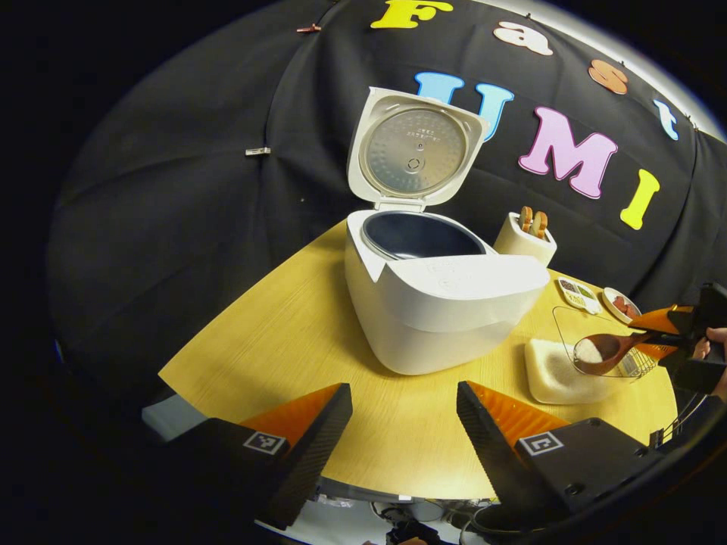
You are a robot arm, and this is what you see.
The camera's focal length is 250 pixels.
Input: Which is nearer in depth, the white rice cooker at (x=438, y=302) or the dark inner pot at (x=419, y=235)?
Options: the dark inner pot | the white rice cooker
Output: the white rice cooker
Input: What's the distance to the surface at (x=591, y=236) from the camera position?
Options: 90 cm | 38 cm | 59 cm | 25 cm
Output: 59 cm
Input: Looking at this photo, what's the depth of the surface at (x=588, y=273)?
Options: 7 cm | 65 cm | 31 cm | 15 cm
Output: 65 cm
